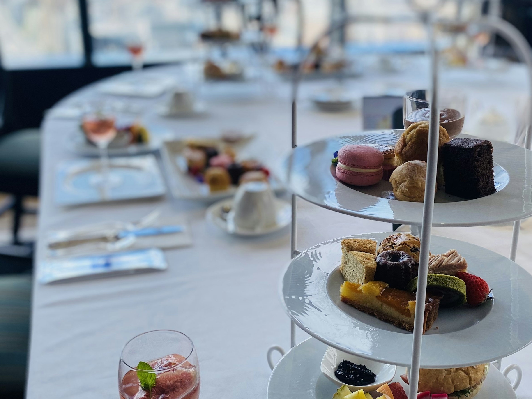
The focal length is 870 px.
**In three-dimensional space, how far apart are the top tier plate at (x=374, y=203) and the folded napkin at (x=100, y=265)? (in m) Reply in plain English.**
Measured in 3D, the distance from the top tier plate at (x=374, y=203) to the folded napkin at (x=100, y=265) is 0.58m.

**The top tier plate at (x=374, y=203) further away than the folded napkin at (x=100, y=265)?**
No.

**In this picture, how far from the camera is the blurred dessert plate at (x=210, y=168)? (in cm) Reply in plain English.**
The blurred dessert plate at (x=210, y=168) has a depth from the camera of 160cm.

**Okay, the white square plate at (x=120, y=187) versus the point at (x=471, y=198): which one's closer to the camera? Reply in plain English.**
Of the white square plate at (x=120, y=187) and the point at (x=471, y=198), the camera is closer to the point at (x=471, y=198).

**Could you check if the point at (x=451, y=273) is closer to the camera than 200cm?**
Yes.

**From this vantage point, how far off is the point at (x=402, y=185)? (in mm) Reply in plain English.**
Looking through the camera, the point at (x=402, y=185) is about 873mm away.

